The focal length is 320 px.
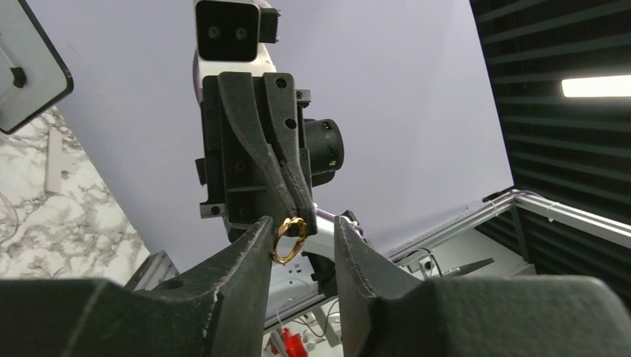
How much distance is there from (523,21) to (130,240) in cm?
254.0

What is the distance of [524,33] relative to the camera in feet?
6.930

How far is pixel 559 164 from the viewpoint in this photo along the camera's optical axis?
2.464 metres

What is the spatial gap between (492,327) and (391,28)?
0.827 metres

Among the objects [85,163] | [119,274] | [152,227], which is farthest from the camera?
[152,227]

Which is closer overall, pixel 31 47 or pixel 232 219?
pixel 232 219

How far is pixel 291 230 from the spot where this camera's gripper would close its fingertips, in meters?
0.007

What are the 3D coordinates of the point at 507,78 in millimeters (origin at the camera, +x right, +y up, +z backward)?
(1474, 810, -2486)

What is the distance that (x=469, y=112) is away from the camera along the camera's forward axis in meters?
0.834

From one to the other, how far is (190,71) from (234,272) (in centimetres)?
74.0

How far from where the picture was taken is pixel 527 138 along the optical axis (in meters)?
2.617

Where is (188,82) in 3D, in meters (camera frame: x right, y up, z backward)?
(-0.293, 0.226, -0.722)

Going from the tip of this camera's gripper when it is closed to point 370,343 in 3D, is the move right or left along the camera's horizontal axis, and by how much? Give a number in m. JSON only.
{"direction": "right", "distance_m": 0.017}

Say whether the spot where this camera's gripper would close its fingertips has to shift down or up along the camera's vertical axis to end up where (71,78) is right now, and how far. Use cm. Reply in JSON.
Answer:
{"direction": "up", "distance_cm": 13.9}

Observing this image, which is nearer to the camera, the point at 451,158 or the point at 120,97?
the point at 120,97

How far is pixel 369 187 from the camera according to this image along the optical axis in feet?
2.766

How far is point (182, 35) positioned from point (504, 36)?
2.372 metres

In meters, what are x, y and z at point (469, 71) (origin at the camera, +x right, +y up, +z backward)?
(0.382, 0.279, -0.807)

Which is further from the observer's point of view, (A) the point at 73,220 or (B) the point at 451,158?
(B) the point at 451,158

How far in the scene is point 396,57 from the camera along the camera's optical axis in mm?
770

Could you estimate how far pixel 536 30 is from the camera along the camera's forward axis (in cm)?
203.4

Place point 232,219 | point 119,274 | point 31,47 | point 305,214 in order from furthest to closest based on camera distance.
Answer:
point 119,274, point 31,47, point 232,219, point 305,214

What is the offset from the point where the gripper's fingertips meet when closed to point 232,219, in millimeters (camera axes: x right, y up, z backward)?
(-48, -5, -56)

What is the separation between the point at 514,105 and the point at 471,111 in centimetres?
218.2

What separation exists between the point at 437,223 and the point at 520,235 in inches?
107.51

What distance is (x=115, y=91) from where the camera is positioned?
2.292 ft

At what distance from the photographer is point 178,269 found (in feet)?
2.680
